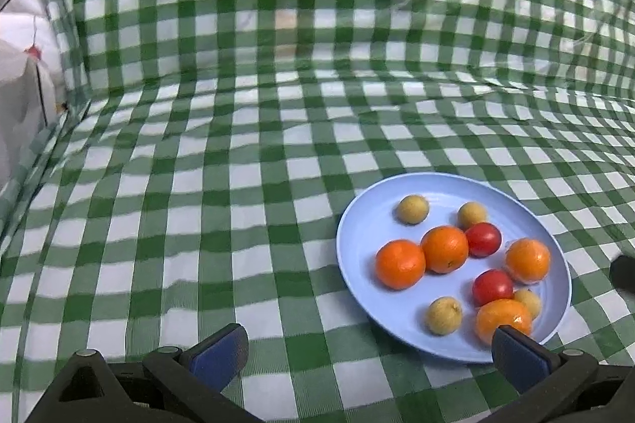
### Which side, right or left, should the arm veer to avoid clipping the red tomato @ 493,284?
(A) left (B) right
A

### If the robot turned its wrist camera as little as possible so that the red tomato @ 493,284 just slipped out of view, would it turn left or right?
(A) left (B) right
A

